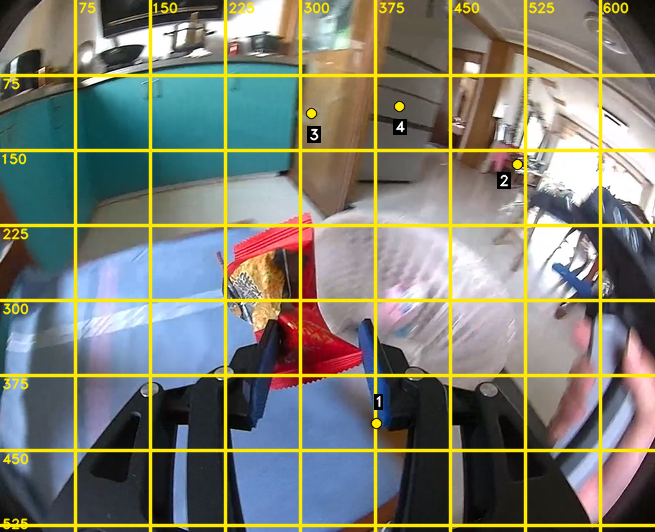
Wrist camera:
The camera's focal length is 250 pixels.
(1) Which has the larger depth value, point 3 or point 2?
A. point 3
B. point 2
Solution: B
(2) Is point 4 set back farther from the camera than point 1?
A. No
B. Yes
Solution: B
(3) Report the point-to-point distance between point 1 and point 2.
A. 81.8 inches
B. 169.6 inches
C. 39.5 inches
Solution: B
